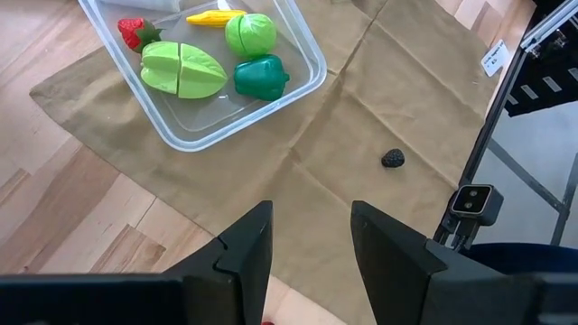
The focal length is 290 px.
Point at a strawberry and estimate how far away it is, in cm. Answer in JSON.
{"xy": [134, 32], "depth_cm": 26.6}
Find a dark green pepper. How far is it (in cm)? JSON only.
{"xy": [260, 76], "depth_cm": 29.5}
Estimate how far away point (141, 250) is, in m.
0.28
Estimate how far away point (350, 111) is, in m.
0.37
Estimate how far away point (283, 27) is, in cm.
34.8
